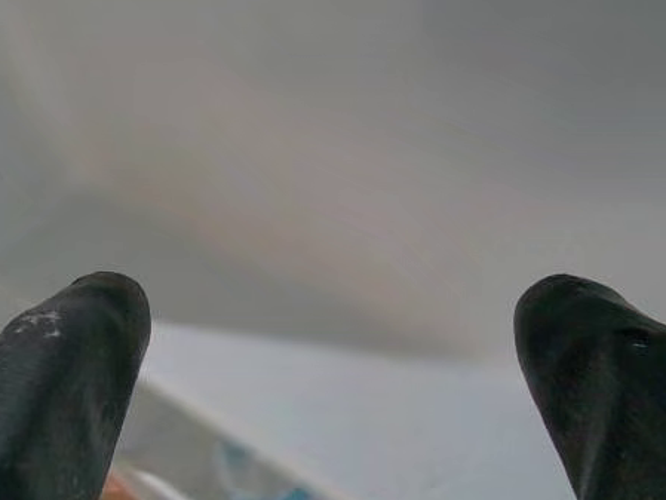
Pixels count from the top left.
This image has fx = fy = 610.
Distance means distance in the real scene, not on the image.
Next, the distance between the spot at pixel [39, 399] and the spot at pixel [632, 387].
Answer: approx. 6.6 centimeters
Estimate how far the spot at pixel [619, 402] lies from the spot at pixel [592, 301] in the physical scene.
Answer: approx. 1.9 centimeters
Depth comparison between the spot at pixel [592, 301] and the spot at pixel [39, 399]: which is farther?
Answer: the spot at pixel [592, 301]
